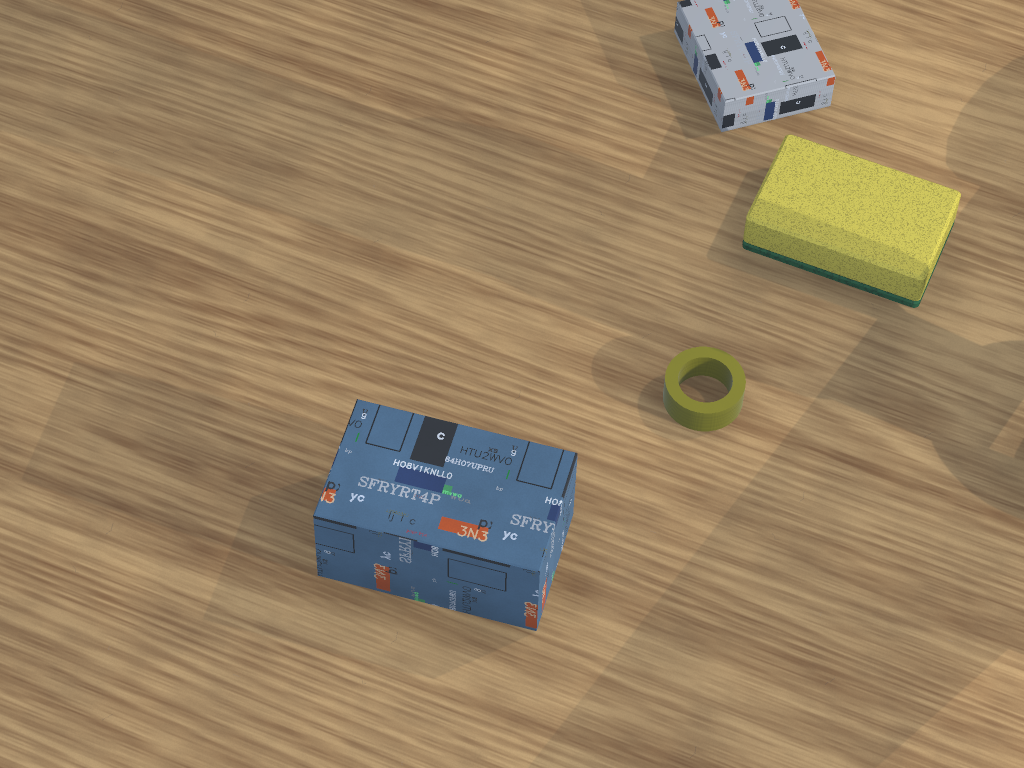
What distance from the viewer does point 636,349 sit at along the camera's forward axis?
162.6 centimetres

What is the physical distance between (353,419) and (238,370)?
12.5cm

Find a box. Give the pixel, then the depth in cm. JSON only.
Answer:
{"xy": [753, 59], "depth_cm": 171.7}

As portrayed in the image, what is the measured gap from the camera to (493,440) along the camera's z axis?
4.951 ft

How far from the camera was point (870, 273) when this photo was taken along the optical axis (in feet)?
5.371

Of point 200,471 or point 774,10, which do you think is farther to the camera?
point 774,10

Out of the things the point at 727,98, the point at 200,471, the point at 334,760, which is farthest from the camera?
the point at 727,98

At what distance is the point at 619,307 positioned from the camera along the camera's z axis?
1.644 metres

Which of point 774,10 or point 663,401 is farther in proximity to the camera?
point 774,10

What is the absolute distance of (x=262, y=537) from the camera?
154.8 cm

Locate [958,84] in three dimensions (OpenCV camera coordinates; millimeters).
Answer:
(286, -192, 1748)

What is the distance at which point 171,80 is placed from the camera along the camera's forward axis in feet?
5.698

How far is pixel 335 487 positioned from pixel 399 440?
0.046m

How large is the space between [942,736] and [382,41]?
0.588 meters

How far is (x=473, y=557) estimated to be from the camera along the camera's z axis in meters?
1.470

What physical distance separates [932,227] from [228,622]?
48.6 cm

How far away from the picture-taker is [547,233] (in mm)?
1674

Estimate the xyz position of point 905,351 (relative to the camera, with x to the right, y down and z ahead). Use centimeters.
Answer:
(23.5, -1.9, 163.0)
